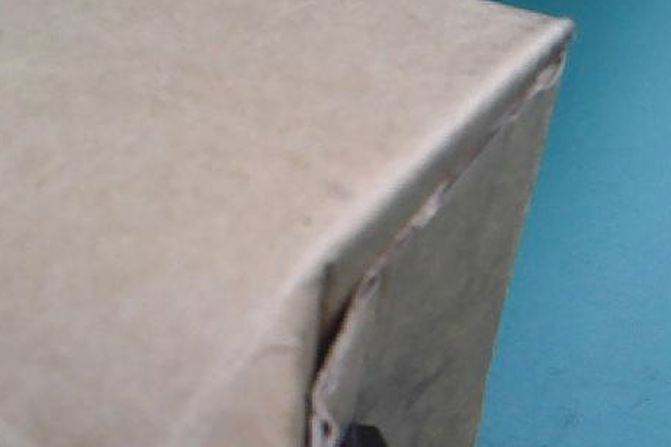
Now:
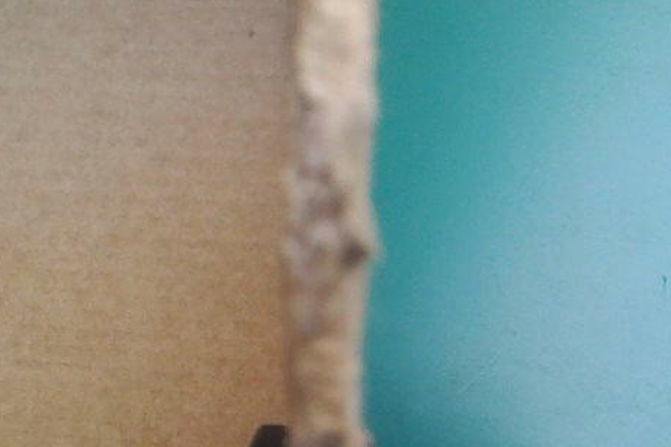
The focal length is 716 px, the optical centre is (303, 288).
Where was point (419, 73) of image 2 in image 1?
[590, 15]
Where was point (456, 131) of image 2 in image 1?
[644, 76]
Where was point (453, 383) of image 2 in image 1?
[668, 360]
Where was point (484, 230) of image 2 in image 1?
out of view
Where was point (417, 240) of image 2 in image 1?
[599, 184]
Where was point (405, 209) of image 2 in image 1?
[581, 149]
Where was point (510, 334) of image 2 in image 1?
out of view
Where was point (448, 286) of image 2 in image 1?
[648, 240]
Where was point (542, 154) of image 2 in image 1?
out of view
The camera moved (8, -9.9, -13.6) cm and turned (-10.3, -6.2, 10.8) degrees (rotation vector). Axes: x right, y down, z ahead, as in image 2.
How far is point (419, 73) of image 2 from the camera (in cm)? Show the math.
Same point in image 1: (590, 15)
Lens distortion: small
Without the rotation = (590, 15) rotated by (10.3, 6.2, -10.8) degrees = (640, -231)
Shift in y = -231 - 73 = -304 px
Pixels from centre = -231 - 288 = -519 px
Depth = (focal length * move down - pixels from centre * move ahead) / shift = (716 * (-9.9) - (-519) * (-13.6)) / (-304) = (-7088.4 - 7058.4) / (-304) = -14146.8 / (-304) = 46.5 cm
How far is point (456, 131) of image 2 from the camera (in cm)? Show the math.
Same point in image 1: (644, 76)
Lens distortion: small
Without the rotation = (644, 76) rotated by (10.3, 6.2, -10.8) degrees = (712, -171)
Shift in y = -171 - 131 = -302 px
Pixels from centre = -171 - 288 = -459 px
Depth = (focal length * move down - pixels from centre * move ahead) / shift = (716 * (-9.9) - (-459) * (-13.6)) / (-302) = (-7088.4 - 6242.4) / (-302) = -13330.8 / (-302) = 44.1 cm
